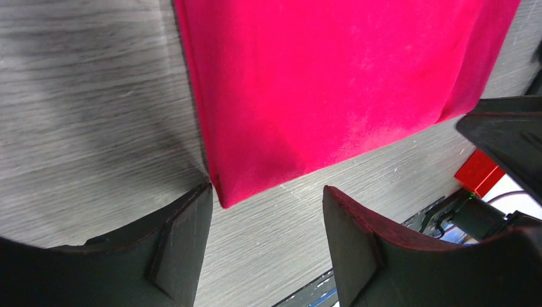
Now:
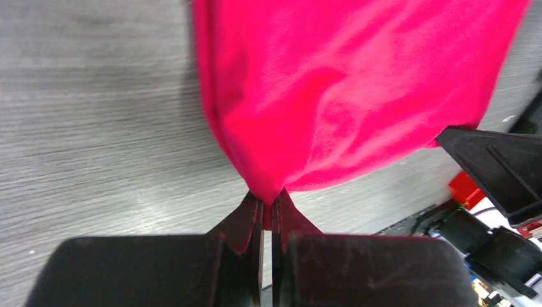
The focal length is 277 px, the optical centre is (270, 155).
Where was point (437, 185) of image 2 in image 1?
[443, 178]
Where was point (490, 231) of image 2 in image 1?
[505, 217]
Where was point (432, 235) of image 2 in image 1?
[445, 226]
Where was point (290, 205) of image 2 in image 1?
on the gripper
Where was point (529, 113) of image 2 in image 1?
[531, 93]
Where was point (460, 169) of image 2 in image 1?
[465, 159]
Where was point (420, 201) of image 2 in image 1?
[428, 197]
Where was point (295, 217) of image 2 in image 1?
on the gripper
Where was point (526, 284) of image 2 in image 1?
out of view
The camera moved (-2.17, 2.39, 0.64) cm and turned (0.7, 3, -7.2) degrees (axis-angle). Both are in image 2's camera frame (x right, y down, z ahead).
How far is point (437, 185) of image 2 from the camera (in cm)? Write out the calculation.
Same point in image 1: (443, 178)
Lens distortion: small
Without the rotation = (443, 178) rotated by (-0.7, -3, 7.2) degrees = (419, 201)
Parallax in x = 419 - 437 = -18 px
Pixels from centre = 419 - 270 = 149 px
Depth = (focal length * move right - pixels from centre * move ahead) / parallax = (277 * (-2.17) - 149 * 0.64) / (-18) = (-601.09 - 95.36) / (-18) = -696.45 / (-18) = 38.7 cm
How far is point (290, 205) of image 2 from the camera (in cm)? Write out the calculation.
Same point in image 1: it moves with the camera, so can't triangulate
Depth ≈ 10.7 cm
